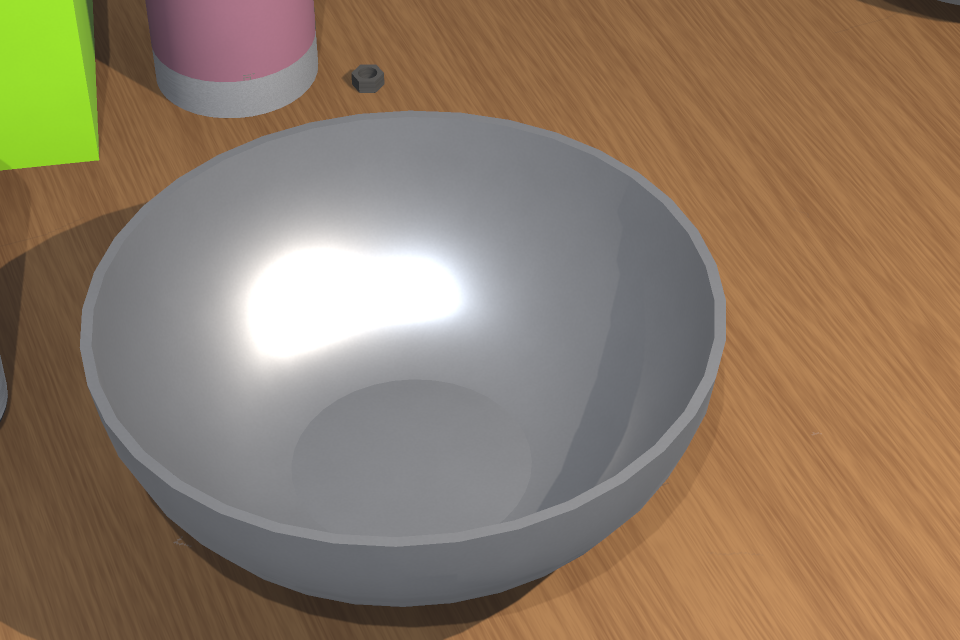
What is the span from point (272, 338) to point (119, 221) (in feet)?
0.300

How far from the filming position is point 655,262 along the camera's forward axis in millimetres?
612

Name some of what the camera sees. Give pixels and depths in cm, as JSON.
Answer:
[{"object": "bowl", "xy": [404, 352], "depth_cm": 64.5}]

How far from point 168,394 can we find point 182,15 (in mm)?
162

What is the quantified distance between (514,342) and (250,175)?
0.090 m

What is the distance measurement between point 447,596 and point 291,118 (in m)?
0.249

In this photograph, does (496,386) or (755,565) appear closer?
(755,565)

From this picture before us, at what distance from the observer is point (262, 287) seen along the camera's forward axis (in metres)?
0.638

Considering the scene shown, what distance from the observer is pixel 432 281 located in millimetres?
649

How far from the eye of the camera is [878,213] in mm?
698

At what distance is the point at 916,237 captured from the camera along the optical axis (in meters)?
0.689

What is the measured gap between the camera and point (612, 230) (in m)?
0.625

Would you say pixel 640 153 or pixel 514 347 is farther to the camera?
pixel 640 153

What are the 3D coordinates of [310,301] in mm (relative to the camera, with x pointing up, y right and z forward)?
(5, -50, 644)

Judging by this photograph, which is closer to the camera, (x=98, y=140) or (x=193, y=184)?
(x=193, y=184)

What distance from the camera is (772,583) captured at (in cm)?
58.5

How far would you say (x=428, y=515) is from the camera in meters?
0.600

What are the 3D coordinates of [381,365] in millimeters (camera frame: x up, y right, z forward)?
(-13, -29, 642)
